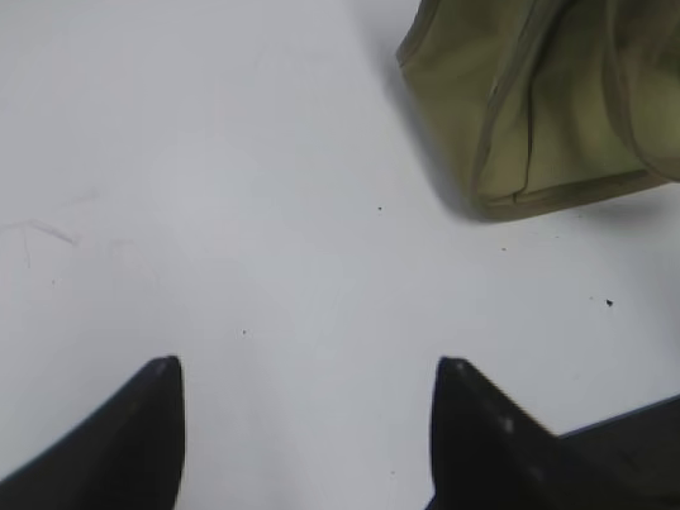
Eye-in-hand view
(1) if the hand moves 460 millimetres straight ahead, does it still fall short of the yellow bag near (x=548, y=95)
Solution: no
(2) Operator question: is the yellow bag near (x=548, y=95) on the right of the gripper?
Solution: yes
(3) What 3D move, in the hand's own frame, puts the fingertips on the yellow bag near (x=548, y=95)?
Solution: 132 millimetres to the right / 26 millimetres up / 242 millimetres forward
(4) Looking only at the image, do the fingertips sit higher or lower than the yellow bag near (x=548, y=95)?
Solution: lower
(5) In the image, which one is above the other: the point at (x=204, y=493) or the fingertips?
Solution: the fingertips
